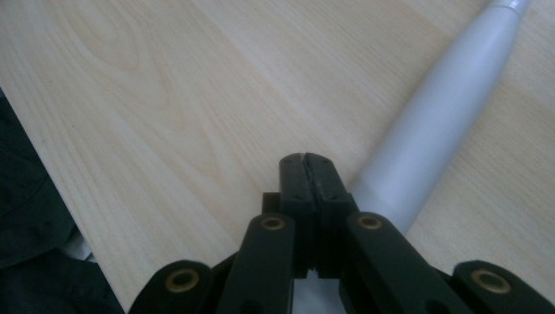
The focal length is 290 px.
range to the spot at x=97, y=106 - 14.5 cm.
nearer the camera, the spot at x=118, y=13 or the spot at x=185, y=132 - The spot at x=185, y=132.
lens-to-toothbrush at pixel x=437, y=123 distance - 11.8 cm.
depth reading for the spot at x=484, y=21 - 13.5 cm.
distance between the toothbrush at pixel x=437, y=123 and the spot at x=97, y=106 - 16.2 cm.
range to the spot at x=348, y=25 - 14.6 cm.
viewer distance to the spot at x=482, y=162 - 12.2 cm.
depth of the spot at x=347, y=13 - 14.8 cm.
